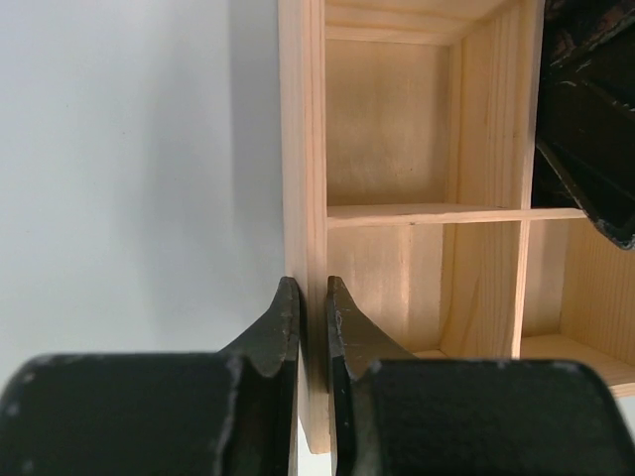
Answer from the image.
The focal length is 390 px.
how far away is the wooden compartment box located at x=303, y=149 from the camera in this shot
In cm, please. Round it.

11 centimeters

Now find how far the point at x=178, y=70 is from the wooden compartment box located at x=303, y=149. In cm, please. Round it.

7 centimeters

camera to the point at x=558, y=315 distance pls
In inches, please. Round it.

9 inches

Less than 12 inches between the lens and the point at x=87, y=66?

yes

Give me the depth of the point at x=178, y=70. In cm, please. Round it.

15 centimeters

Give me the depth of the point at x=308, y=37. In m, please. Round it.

0.11 meters

